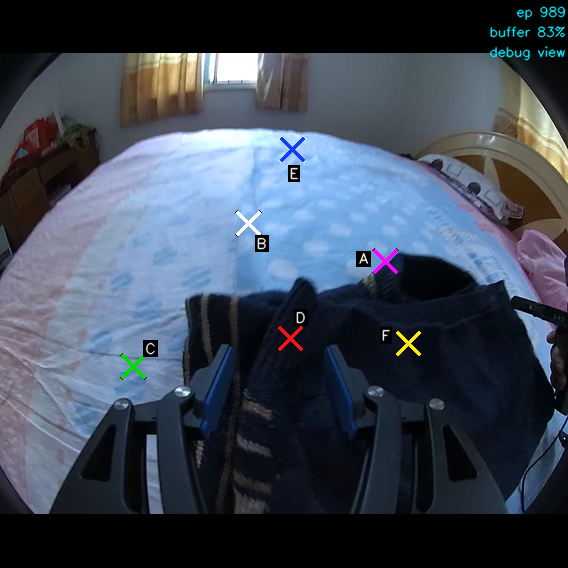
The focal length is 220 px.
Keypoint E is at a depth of 53.8 cm.
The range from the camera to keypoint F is 14.0 cm.
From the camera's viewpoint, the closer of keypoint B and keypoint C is keypoint C.
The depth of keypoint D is 12.5 cm.
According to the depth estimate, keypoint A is 24.6 cm from the camera.
